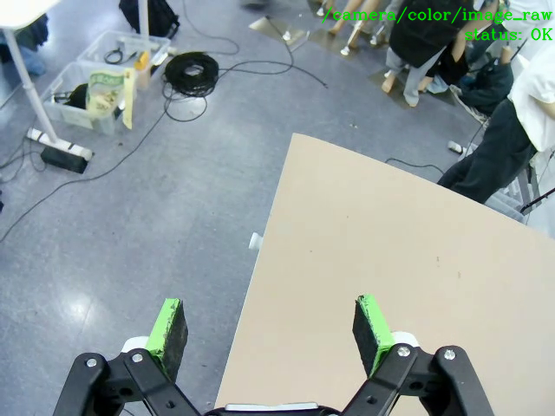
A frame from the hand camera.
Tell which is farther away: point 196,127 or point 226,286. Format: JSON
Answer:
{"value": "point 196,127"}
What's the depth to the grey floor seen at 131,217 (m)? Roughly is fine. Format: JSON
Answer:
{"value_m": 1.3}
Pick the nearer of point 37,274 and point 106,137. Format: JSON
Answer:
{"value": "point 37,274"}
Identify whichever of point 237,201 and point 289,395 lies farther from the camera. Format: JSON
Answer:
{"value": "point 237,201"}
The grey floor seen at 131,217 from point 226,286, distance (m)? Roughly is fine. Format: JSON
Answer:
{"value_m": 0.5}
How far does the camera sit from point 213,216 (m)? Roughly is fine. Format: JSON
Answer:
{"value_m": 1.3}
